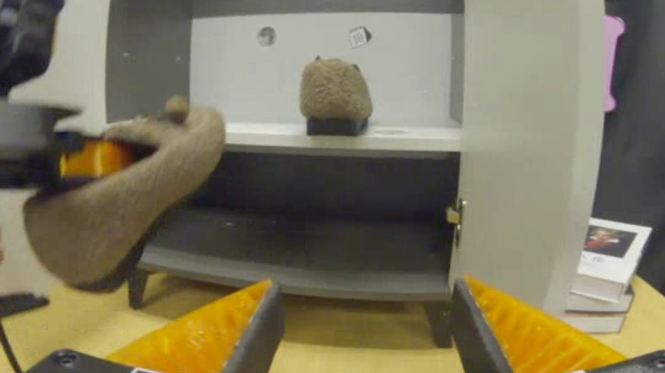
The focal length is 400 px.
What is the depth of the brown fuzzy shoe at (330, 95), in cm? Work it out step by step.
True size ≈ 6.8 cm
Opposite edges: (300, 95), (368, 95)
Apparent size = 368 - 300 = 68 px
Distance = focal length × true size / apparent size = 400 × 6.8 / 68 = 40.0 cm
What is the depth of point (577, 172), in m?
0.162
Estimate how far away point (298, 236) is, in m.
0.558
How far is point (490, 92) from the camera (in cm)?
30.6
